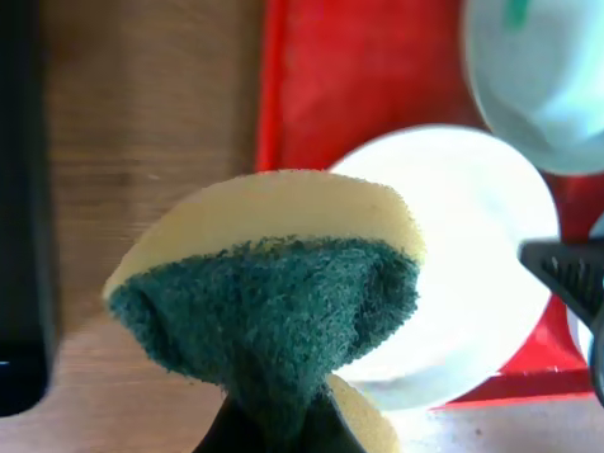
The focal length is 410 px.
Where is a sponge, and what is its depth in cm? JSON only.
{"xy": [259, 291], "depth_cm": 6.6}
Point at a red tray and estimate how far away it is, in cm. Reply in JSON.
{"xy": [363, 65], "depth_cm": 23.3}
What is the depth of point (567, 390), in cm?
31.6
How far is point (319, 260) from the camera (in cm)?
6.6
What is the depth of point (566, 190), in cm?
28.1
